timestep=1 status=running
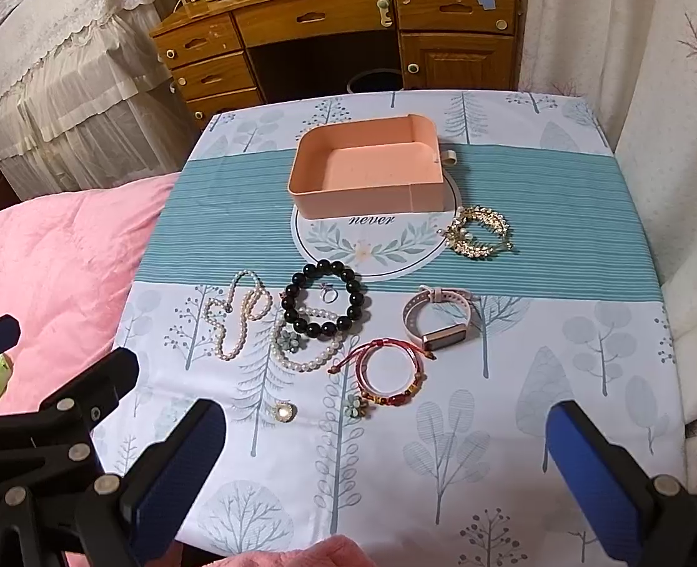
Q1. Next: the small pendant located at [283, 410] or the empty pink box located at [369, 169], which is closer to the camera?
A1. the small pendant

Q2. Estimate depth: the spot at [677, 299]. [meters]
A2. roughly 0.290 m

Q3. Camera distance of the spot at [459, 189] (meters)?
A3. roughly 0.441 m

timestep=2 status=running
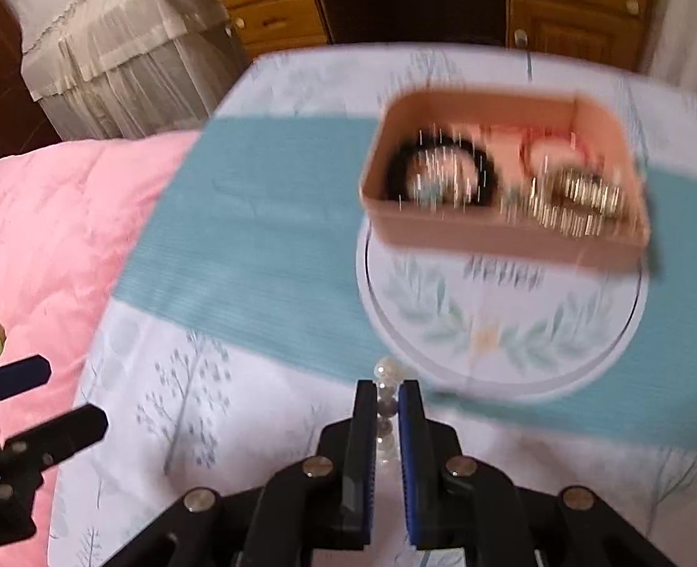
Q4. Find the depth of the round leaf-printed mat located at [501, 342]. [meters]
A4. roughly 0.212 m

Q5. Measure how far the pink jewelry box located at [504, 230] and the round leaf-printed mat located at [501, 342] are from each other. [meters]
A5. roughly 0.067 m

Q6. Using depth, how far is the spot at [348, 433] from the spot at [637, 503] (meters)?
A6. roughly 0.192 m

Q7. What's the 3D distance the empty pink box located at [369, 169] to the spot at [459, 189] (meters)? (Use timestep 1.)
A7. roughly 0.123 m

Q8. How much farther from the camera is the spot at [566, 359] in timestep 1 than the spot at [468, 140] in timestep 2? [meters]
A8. 0.045 m

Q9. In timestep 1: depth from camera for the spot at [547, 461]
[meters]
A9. roughly 0.275 m

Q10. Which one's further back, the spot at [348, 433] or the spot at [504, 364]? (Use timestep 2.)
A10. the spot at [504, 364]

